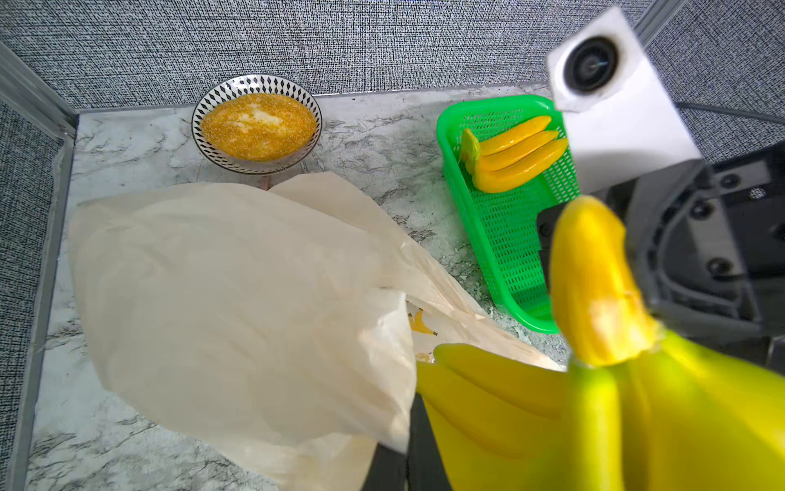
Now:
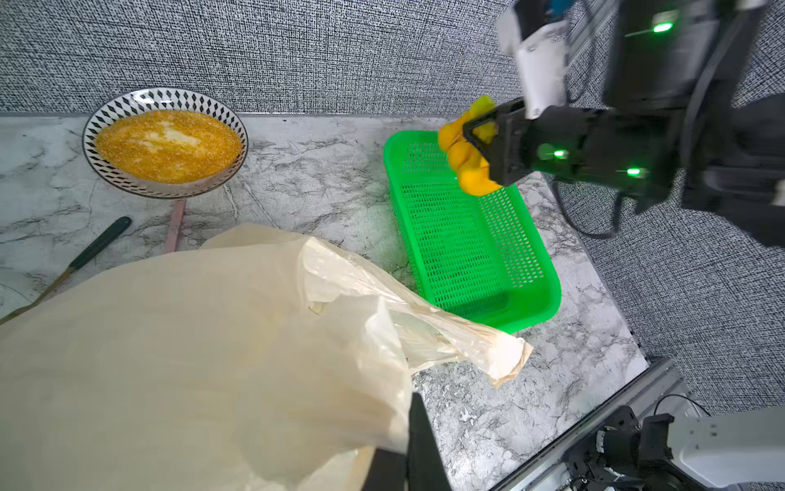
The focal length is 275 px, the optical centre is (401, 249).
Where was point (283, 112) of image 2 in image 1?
[352, 92]
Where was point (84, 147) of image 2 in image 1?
[192, 131]
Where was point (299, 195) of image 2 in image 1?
[367, 171]
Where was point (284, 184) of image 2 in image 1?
[353, 161]
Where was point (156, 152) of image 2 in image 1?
[247, 131]
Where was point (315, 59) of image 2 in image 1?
[383, 32]
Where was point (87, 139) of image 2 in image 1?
[195, 124]
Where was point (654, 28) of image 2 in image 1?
moved
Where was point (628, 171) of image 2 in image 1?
moved
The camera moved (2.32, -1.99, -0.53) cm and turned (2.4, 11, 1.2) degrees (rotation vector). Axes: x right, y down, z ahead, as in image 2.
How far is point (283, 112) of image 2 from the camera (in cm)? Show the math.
Same point in image 1: (352, 92)
Lens distortion: small, but non-square pixels can throw off triangulation
Depth ≈ 56.8 cm
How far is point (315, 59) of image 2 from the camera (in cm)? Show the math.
Same point in image 1: (383, 32)
Lens distortion: small, but non-square pixels can throw off triangulation
Depth ≈ 51.4 cm
